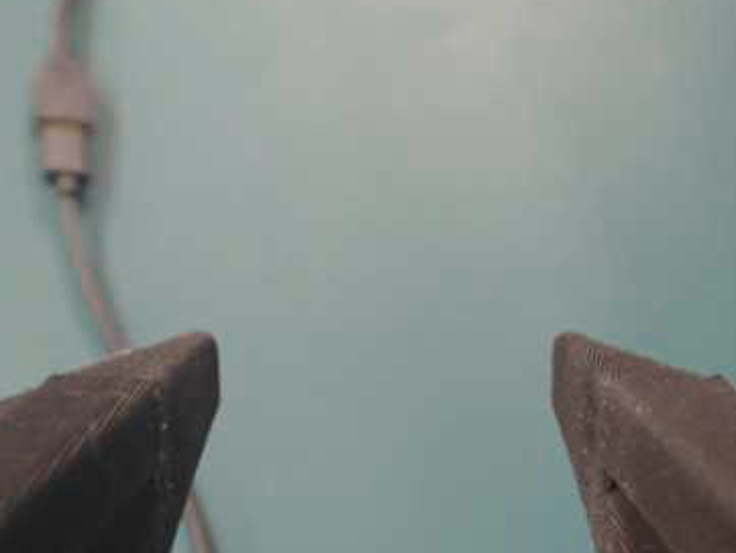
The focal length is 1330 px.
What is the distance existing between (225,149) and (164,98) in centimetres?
3.0

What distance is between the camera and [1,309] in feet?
1.22

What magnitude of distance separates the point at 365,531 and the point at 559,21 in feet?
0.65

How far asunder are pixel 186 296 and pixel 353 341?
0.162 ft

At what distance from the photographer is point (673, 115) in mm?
427

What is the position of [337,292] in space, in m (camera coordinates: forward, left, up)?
(0.384, 0.009, -0.005)

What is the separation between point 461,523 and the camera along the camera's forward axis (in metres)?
0.34

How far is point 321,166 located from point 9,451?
1.053 ft

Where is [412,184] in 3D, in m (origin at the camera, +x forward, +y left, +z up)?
(0.410, -0.014, 0.028)

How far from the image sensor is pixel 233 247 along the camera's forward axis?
392 mm

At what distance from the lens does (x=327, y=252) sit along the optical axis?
393mm

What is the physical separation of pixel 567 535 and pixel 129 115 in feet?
0.63

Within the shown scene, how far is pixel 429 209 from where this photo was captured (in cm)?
40.4

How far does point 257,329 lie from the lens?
0.38 m

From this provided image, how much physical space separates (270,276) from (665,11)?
0.17m

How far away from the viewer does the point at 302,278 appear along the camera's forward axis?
0.39 meters

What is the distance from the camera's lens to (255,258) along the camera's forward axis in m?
0.39

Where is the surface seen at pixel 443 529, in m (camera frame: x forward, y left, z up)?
(0.338, -0.019, -0.065)
